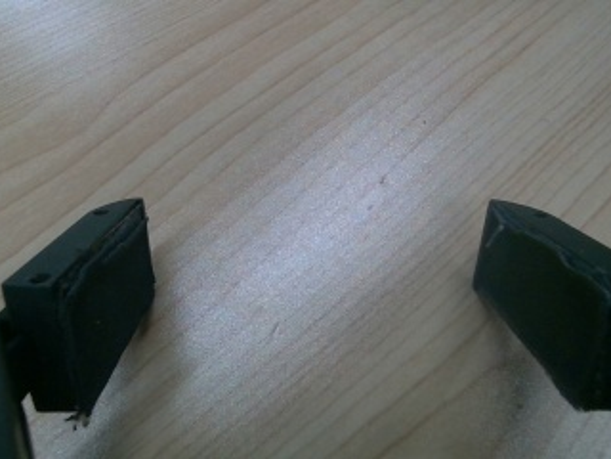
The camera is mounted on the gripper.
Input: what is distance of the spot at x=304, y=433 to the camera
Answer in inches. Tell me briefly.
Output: It's roughly 3.5 inches from the lens.
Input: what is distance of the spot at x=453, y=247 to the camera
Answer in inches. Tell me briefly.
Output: I'd estimate 4.3 inches.
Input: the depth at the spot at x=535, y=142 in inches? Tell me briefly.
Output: 5.0 inches.
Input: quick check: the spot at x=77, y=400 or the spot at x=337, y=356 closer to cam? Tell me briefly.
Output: Should be the spot at x=77, y=400.
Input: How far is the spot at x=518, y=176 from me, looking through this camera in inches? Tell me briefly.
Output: 4.7 inches or so.
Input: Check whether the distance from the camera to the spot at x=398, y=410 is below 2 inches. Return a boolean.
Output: False
